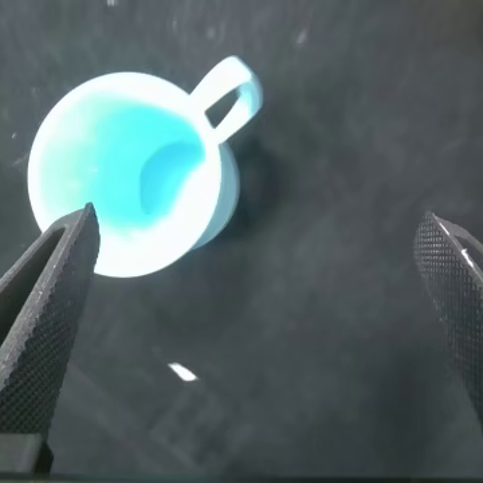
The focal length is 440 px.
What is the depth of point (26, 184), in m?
0.279
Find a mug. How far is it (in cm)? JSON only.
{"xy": [129, 153], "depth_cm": 23.5}
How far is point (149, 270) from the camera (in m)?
0.172
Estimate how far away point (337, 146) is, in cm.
24.7
